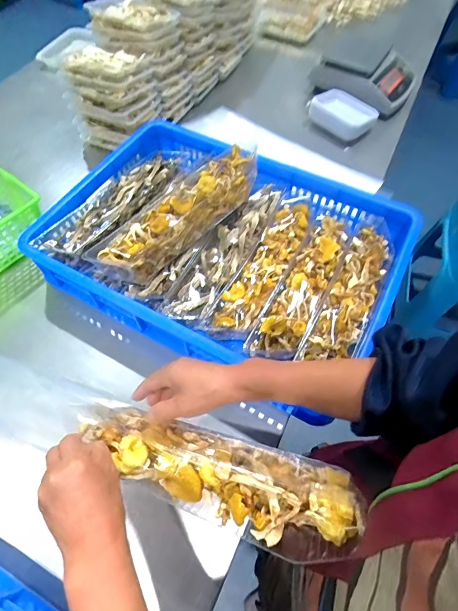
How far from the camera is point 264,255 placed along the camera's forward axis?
60.0cm

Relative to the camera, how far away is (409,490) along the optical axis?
22.2cm

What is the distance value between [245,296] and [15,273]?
0.452 metres

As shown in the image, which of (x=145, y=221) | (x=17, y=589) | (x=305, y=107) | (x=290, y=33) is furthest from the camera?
(x=290, y=33)

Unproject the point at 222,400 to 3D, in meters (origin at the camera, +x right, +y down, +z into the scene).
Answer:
(-0.006, 0.100, 0.367)

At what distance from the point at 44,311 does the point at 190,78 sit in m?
0.676

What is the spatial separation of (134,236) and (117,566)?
16.20 inches

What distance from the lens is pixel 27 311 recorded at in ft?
2.074

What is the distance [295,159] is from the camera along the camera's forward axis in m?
0.923

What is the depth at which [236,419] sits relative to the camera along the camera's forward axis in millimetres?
537

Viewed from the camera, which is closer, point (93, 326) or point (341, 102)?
point (93, 326)

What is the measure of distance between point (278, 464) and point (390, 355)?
0.507ft

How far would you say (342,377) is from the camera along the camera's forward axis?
35.6 centimetres

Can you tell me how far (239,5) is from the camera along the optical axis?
3.169 ft

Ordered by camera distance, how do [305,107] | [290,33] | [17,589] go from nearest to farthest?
[17,589] → [305,107] → [290,33]

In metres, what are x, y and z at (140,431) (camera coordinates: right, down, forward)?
(-0.099, 0.141, 0.393)

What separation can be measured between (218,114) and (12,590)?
1013 mm

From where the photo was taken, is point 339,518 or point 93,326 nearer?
point 339,518

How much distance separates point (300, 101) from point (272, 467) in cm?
101.4

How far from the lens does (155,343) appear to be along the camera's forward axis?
23.26 inches

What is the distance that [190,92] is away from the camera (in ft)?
2.989

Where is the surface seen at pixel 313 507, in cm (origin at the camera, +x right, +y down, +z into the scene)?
(7.5, 17.9, 31.2)

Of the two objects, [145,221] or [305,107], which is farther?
[305,107]
